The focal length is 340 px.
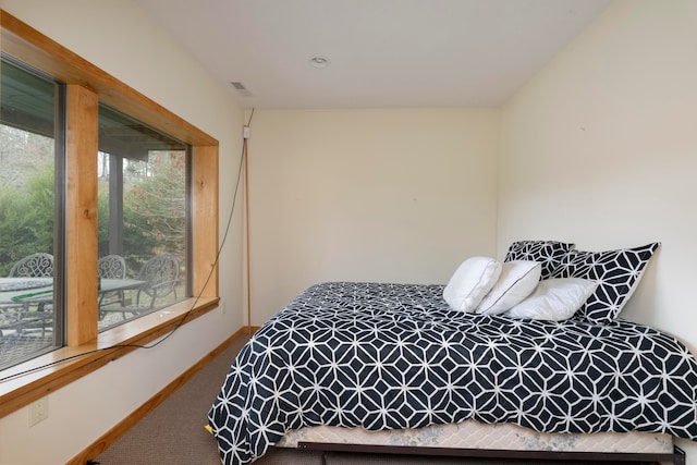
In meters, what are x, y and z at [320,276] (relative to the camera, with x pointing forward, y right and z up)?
(3.57, -0.30, -0.46)

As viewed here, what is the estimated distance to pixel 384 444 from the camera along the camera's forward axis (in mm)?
1540

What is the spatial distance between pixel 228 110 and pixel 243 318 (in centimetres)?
211

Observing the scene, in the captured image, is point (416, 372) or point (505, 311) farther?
point (505, 311)

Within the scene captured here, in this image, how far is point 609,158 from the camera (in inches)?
76.1

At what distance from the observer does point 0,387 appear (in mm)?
1251

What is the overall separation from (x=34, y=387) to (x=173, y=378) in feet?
3.46

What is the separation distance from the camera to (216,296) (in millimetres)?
2951

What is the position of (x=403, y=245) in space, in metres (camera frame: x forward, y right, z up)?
(3.53, 0.58, -0.14)

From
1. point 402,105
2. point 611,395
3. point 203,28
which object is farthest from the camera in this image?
point 402,105

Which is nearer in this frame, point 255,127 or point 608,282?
point 608,282

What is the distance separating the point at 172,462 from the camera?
1607mm

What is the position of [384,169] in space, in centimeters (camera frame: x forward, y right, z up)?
(353, 38, 66)

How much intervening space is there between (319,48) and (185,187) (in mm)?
1582

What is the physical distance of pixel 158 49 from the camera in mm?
2092

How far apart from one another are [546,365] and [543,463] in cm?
59

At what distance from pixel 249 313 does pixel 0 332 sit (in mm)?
2270

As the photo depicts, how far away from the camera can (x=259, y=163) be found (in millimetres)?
3584

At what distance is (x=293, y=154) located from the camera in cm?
357

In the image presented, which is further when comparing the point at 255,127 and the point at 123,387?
the point at 255,127

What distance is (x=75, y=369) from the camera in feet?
4.93

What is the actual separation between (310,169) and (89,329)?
7.81 ft

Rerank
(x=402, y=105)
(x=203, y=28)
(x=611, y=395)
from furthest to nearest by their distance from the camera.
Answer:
1. (x=402, y=105)
2. (x=203, y=28)
3. (x=611, y=395)
